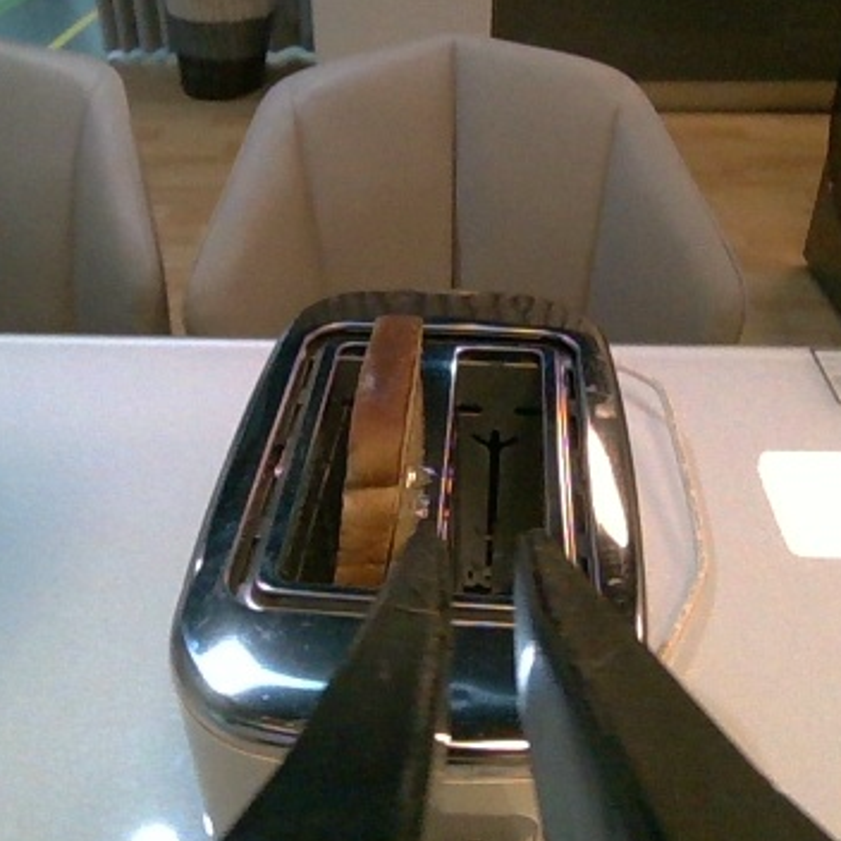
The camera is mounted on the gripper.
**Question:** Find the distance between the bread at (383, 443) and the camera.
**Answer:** about 32.6 cm

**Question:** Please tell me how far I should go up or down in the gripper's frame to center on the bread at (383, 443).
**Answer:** 12.3 cm down

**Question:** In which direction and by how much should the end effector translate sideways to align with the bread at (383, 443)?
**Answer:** 1.4 cm to the left

